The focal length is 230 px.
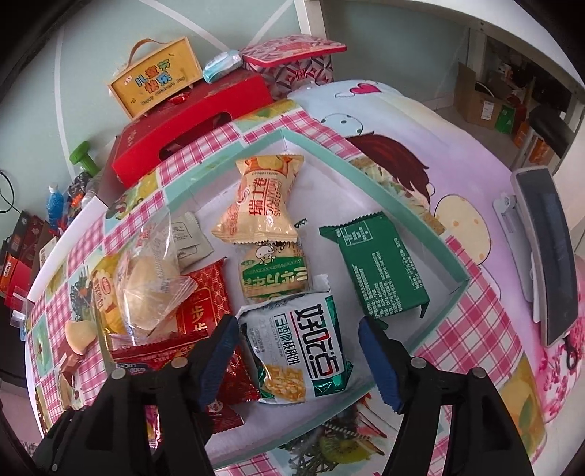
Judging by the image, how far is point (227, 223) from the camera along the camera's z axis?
0.542ft

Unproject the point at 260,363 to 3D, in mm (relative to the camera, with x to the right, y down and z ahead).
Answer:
(-21, 61, 120)

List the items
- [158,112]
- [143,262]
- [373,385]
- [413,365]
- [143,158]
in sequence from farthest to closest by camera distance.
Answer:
[158,112] → [143,158] → [143,262] → [373,385] → [413,365]

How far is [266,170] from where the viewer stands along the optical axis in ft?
0.57

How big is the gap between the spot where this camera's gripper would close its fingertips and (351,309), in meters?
0.04

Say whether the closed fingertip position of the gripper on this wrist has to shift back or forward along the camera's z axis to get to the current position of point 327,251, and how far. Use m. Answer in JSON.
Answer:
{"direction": "forward", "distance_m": 0.045}

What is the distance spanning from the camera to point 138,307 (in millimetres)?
122

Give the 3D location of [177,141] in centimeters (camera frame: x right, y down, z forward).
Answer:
(-22.2, -21.7, 33.4)

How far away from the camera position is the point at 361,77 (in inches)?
24.62

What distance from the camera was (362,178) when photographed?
0.555 ft

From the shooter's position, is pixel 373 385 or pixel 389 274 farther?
pixel 389 274

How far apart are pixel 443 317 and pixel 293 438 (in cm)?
11.2

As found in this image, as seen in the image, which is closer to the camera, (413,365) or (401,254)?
(413,365)

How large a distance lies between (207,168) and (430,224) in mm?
253

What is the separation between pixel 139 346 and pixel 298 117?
31.1cm

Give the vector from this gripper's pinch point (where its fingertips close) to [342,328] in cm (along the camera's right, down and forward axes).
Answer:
(3.1, 1.2, 1.8)

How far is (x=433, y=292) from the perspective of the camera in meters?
0.14

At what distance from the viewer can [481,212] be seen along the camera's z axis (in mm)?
160

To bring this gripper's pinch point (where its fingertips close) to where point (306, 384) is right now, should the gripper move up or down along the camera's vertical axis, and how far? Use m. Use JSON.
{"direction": "down", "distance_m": 0.036}

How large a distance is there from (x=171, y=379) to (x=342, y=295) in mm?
123

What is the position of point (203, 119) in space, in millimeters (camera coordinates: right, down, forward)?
(-172, -256, 333)

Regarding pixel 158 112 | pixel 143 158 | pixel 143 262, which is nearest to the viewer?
pixel 143 262

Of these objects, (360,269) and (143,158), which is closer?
(360,269)

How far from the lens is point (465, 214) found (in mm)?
161

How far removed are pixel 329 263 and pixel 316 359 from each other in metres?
0.08

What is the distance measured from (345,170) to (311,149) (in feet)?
0.16

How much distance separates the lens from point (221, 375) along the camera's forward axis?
0.282ft
